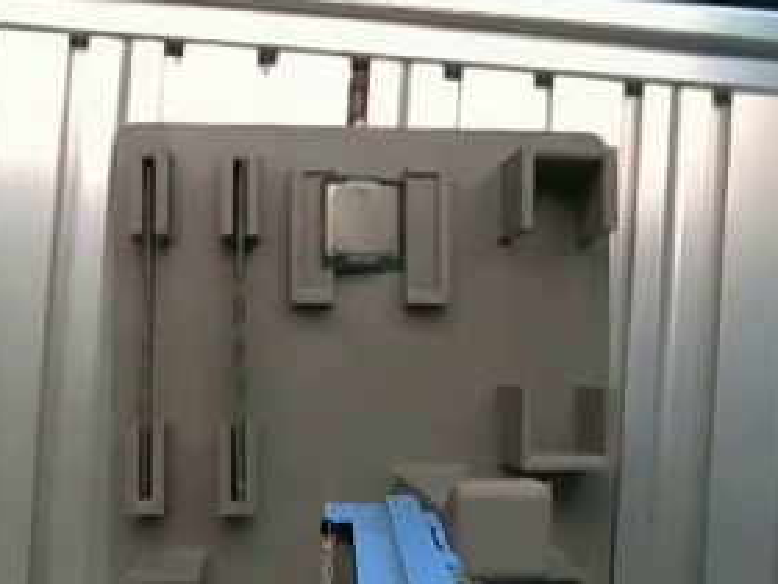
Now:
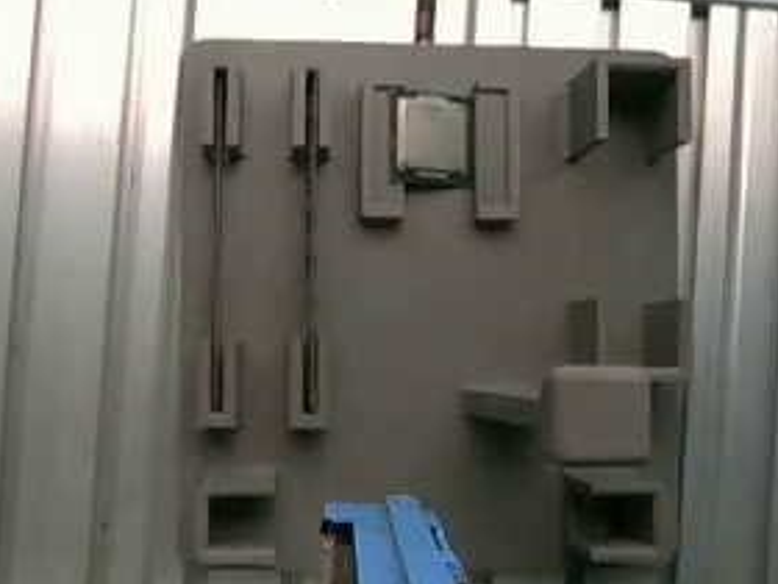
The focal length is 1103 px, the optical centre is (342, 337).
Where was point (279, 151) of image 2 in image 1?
[208, 237]
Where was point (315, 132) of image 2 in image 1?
[243, 220]
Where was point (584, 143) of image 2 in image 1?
[513, 229]
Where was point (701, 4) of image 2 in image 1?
[634, 83]
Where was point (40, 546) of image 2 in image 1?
out of view
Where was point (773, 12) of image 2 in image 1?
[707, 91]
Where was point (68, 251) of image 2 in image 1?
[1, 334]
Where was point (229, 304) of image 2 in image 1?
[160, 388]
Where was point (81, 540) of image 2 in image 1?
out of view
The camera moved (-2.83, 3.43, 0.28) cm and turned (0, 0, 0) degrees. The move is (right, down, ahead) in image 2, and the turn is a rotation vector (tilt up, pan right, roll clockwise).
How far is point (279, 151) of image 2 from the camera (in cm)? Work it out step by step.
In image 1: (208, 237)
Lens distortion: small
Corrected for the turn = (208, 237) rotated by (0, 0, 0) degrees = (208, 237)
Shift in y = 237 - 151 = 86 px
Pixels from centre = 237 - 337 = -100 px
Depth = (focal length * move down - pixels from centre * move ahead) / shift = (1103 * 3.43 - (-100) * 0.28) / 86 = (3783.29 - (-28)) / 86 = 3811.29 / 86 = 44.3 cm
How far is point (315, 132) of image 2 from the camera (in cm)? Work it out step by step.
In image 1: (243, 220)
Lens distortion: small
Corrected for the turn = (243, 220) rotated by (0, 0, 0) degrees = (243, 220)
Shift in y = 220 - 132 = 88 px
Pixels from centre = 220 - 337 = -117 px
Depth = (focal length * move down - pixels from centre * move ahead) / shift = (1103 * 3.43 - (-117) * 0.28) / 88 = (3783.29 - (-32.76)) / 88 = 3816.05 / 88 = 43.4 cm
